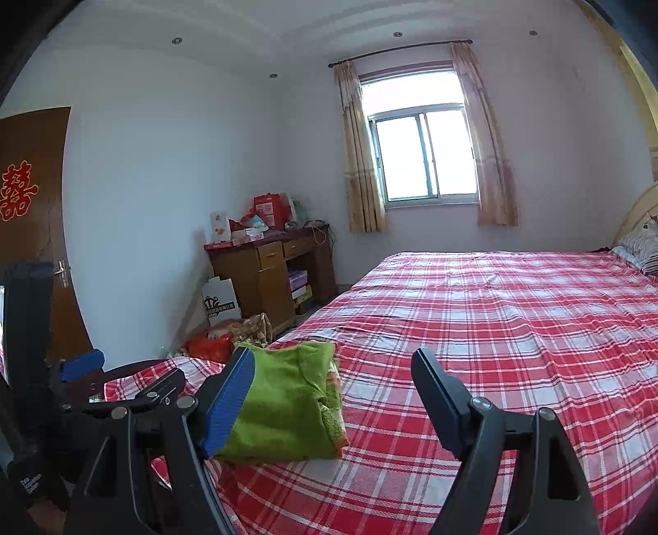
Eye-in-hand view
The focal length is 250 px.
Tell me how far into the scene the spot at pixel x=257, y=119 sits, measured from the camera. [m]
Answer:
2.326
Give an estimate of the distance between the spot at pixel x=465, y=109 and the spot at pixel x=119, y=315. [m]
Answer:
3.226
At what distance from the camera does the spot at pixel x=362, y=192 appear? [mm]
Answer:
2299
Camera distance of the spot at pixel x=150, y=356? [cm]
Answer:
143.5
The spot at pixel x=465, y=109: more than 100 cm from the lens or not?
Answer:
Yep.
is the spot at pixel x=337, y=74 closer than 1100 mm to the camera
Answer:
Nope.
